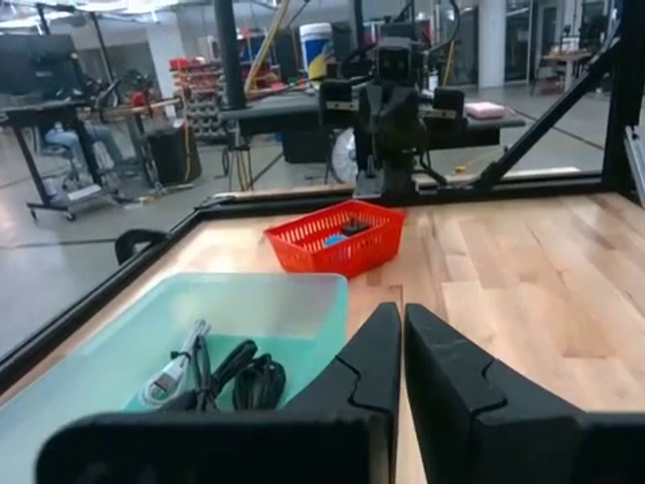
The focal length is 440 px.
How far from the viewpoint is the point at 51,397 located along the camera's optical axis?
1.051 ft

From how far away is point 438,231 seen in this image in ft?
1.969

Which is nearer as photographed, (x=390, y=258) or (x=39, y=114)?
(x=390, y=258)

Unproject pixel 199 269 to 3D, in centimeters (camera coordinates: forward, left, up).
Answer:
(59.5, 16.2, -3.7)

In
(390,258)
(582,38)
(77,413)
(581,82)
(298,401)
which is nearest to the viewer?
(298,401)

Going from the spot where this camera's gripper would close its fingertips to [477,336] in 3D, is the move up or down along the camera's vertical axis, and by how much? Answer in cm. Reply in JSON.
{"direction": "down", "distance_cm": 6.6}

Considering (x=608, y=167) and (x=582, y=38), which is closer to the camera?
(x=608, y=167)

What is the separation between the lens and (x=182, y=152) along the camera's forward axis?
3.585 meters

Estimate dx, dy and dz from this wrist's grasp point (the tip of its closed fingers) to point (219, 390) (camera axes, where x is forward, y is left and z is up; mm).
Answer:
(253, 103, -101)

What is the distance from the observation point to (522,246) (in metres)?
0.525

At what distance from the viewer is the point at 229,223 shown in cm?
74.0

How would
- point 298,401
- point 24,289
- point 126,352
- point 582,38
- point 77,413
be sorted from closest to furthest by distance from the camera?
point 298,401 < point 77,413 < point 126,352 < point 24,289 < point 582,38

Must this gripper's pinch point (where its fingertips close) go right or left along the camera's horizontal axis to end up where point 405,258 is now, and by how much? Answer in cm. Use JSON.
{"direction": "right", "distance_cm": 8.5}

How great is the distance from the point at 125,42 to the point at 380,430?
4.707 metres

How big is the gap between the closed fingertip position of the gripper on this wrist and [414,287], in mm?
380

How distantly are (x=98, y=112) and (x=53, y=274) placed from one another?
5.478 ft

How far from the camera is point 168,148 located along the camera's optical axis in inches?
139.68

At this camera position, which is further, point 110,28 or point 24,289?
point 110,28

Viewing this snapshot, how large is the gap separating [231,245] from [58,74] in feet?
10.656

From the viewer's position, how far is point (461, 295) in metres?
0.447

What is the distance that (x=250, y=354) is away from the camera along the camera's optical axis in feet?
1.257

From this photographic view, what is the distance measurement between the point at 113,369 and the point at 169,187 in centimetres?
342.5

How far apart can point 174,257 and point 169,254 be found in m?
0.016

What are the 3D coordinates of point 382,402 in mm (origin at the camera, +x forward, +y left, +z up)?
(59, -8, -22)

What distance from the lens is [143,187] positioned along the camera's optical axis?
3.636 meters

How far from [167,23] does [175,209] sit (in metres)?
1.955

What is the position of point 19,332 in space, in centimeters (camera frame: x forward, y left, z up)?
(186.6, 122.6, -37.0)
